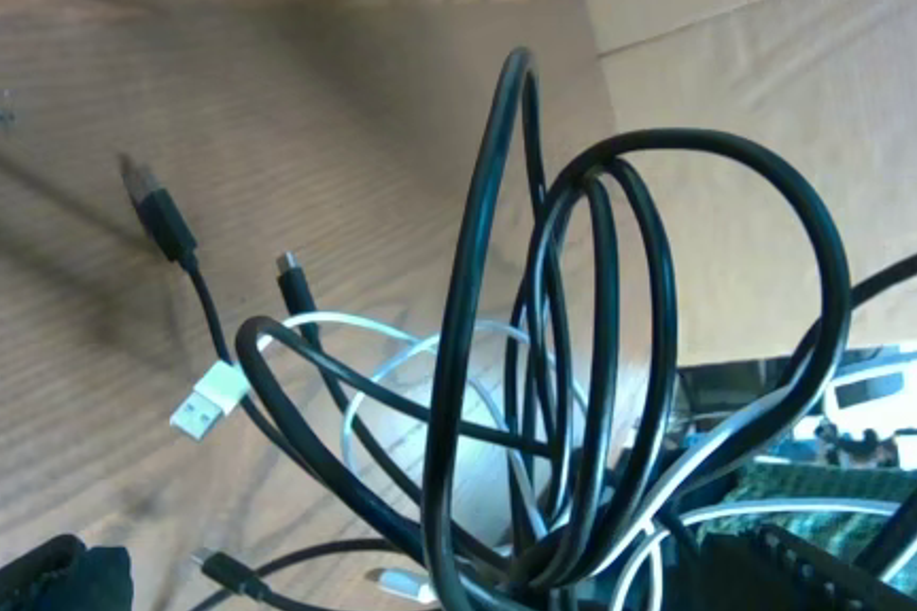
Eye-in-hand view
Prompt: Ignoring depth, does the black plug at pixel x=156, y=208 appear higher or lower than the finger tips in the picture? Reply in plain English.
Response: In the picture, the black plug at pixel x=156, y=208 appears higher than the finger tips.

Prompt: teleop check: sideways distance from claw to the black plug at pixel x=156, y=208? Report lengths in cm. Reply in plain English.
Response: The off-center distance of the black plug at pixel x=156, y=208 from the gripper centerline is 10.3 centimetres left.

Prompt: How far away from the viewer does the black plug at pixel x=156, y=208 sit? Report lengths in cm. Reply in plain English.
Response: The distance from the camera to the black plug at pixel x=156, y=208 is 27.6 centimetres.

